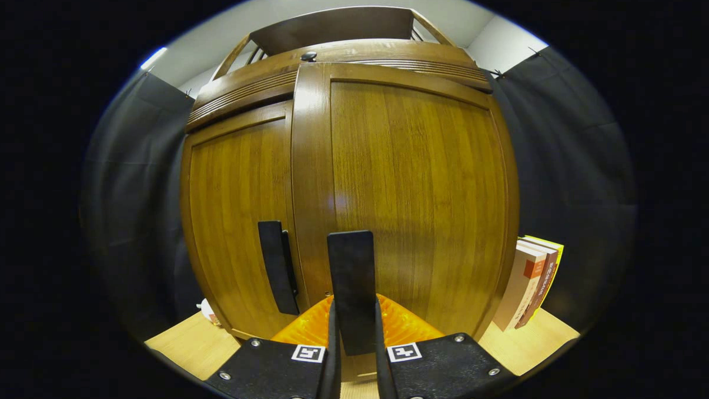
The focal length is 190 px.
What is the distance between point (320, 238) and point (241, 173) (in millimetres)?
181

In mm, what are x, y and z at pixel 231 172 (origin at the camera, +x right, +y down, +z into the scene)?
(-194, -51, 248)

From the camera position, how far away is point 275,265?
207 millimetres

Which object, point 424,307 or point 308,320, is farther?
point 424,307

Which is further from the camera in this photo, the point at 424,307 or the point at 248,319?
the point at 248,319

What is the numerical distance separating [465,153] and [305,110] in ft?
0.655

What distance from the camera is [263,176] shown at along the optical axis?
0.802ft

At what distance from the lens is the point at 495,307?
0.212 m

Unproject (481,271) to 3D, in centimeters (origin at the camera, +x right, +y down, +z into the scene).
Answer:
(19.0, 11.9, 21.4)

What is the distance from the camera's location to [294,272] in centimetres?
23.6

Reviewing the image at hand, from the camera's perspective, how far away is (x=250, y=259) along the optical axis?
9.84 inches

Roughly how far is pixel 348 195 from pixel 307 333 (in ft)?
0.477

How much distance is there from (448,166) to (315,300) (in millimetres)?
227

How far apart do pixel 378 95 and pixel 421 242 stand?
7.99 inches

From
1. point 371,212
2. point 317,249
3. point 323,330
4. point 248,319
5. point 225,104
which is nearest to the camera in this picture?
point 323,330

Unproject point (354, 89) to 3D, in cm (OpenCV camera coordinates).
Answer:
(0.0, -14.7, 18.6)

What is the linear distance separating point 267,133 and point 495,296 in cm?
47.7

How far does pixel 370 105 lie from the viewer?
19.0cm

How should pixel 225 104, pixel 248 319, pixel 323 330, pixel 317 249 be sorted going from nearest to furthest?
pixel 323 330, pixel 317 249, pixel 225 104, pixel 248 319

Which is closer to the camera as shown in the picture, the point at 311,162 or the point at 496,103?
the point at 311,162

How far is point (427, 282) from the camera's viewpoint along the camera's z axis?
8.06 inches

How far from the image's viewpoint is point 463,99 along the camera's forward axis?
20.2 centimetres

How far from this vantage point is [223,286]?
0.850 ft
